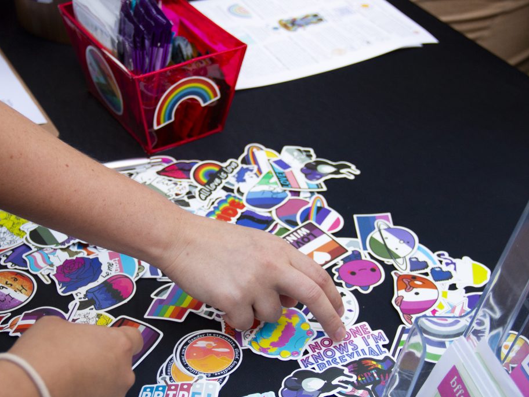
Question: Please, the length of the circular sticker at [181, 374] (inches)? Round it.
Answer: 2in

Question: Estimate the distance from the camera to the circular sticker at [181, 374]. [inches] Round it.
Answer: 27in

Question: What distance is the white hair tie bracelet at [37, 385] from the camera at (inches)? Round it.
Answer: 22in

